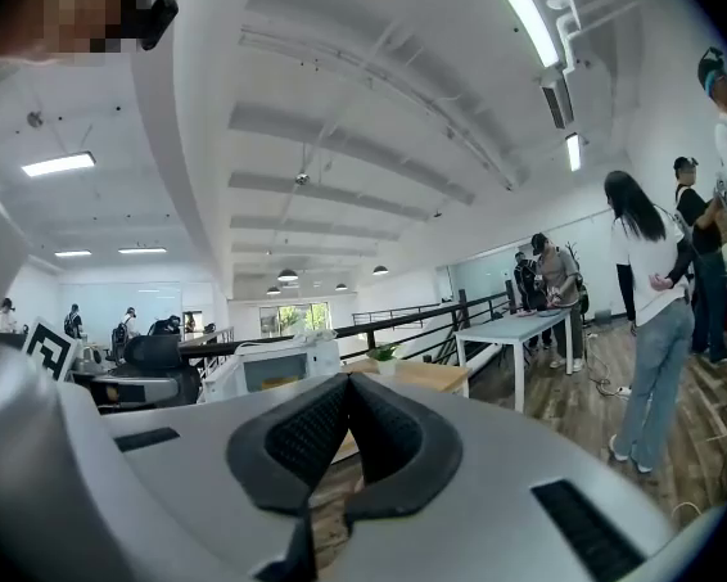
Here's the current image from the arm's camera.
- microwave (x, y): <275, 364>
